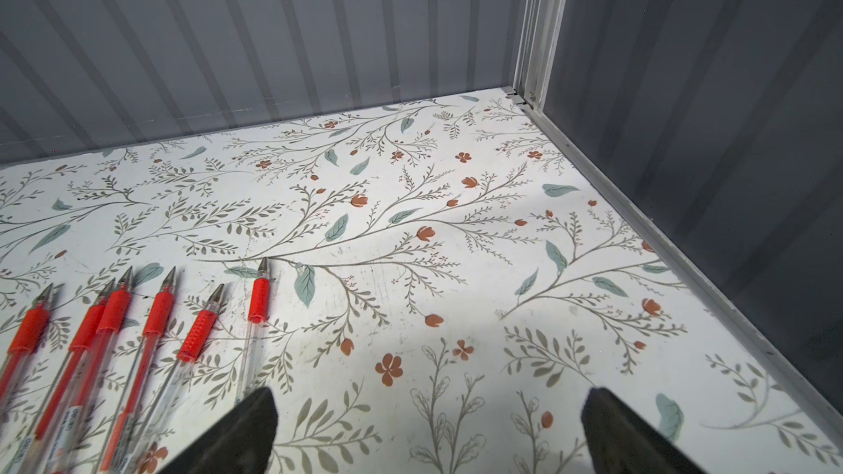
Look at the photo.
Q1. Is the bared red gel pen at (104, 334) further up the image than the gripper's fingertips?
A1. Yes.

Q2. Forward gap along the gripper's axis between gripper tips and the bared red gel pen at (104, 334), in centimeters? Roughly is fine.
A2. Around 9cm to go.

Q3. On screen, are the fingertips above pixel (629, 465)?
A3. Yes.

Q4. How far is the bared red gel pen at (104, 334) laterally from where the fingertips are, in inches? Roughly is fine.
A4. Roughly 8in to the left.

